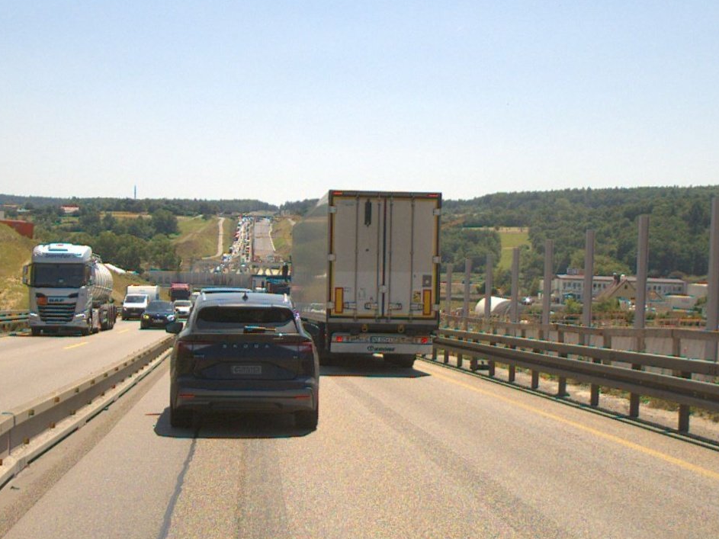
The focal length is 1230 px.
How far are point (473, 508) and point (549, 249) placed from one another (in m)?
34.2

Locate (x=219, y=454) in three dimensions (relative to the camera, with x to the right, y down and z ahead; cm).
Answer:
(-141, 178, 1234)

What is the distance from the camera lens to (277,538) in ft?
26.0

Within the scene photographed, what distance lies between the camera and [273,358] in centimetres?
1385

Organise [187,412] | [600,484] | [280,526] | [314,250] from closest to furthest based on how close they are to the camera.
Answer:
[280,526] < [600,484] < [187,412] < [314,250]

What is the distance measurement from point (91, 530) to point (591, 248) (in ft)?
103

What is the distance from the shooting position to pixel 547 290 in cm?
4301

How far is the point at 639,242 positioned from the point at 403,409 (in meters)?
16.3

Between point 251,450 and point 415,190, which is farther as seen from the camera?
point 415,190

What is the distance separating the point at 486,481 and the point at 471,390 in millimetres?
12011

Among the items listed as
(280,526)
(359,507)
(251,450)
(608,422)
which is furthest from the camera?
(608,422)

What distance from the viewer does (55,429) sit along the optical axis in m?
12.8

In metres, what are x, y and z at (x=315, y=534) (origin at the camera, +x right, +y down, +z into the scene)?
(-0.30, 1.69, 8.20)

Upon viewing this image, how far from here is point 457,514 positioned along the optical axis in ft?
30.1

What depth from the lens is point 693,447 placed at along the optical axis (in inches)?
562

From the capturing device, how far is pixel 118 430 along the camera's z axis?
14603 millimetres

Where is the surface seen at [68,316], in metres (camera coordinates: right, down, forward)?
(-12.17, 1.85, 50.74)

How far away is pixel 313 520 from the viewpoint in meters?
8.73

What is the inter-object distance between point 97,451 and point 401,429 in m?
4.26

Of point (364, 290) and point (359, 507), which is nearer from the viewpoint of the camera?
point (359, 507)

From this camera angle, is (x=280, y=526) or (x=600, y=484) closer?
(x=280, y=526)

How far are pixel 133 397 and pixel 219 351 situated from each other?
20.3 ft

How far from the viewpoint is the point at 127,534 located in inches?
317
